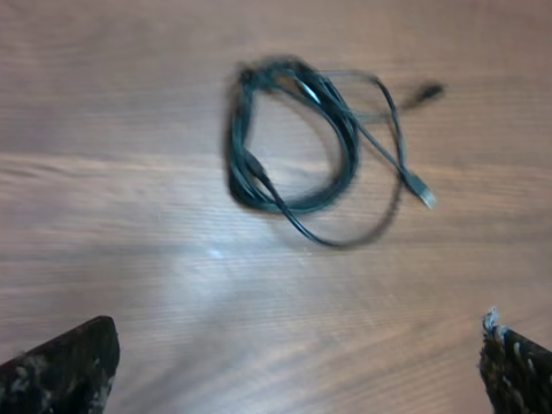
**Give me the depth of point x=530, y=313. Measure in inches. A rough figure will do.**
16 inches from the camera.

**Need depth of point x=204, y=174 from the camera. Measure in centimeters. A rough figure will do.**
About 33 centimeters from the camera.

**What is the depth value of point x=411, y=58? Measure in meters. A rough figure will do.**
Around 0.41 meters.

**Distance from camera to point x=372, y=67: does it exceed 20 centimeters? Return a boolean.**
True

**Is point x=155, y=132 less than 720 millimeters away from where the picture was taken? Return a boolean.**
True

